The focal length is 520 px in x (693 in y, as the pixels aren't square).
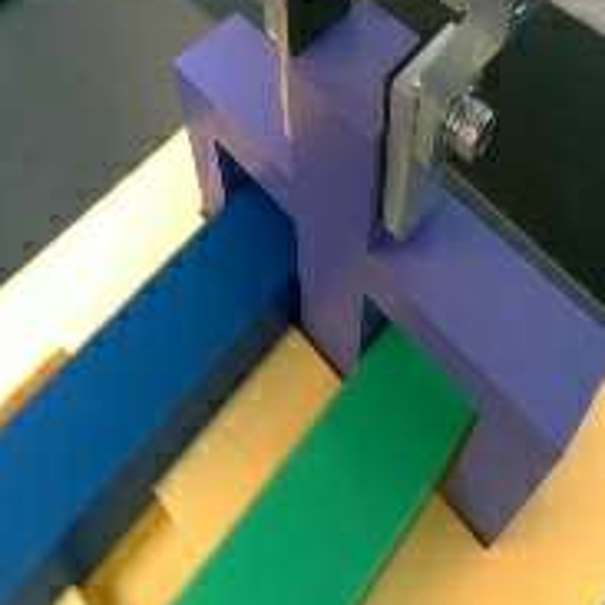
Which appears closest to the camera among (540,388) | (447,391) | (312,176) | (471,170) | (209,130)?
(540,388)

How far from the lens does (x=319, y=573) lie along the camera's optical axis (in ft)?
0.50

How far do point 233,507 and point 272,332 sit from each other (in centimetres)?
5.0

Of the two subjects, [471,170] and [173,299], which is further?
[471,170]

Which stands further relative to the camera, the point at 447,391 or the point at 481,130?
the point at 447,391

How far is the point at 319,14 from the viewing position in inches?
5.25

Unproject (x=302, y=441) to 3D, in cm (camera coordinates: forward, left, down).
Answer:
(16.7, 0.0, 3.3)

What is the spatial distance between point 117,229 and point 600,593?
21.6 centimetres

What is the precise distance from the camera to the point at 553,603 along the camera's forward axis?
0.17m

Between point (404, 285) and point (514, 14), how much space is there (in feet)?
0.21

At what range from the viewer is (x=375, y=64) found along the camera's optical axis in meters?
0.13

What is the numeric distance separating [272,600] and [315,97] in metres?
0.10

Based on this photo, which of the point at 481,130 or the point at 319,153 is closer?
the point at 481,130

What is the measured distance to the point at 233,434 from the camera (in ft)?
0.64

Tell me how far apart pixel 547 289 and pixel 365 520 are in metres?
0.07

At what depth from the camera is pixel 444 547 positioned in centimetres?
17.7

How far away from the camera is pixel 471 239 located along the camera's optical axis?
0.15m

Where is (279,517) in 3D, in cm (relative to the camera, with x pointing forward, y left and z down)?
(15.9, 0.7, 4.8)

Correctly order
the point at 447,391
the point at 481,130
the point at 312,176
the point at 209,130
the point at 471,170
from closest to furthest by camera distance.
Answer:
the point at 481,130
the point at 312,176
the point at 447,391
the point at 209,130
the point at 471,170

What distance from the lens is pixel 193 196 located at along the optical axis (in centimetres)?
24.0

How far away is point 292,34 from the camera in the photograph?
0.13m

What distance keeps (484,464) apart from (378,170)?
0.252ft

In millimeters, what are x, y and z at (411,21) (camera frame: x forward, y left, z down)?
(281, -61, -119)
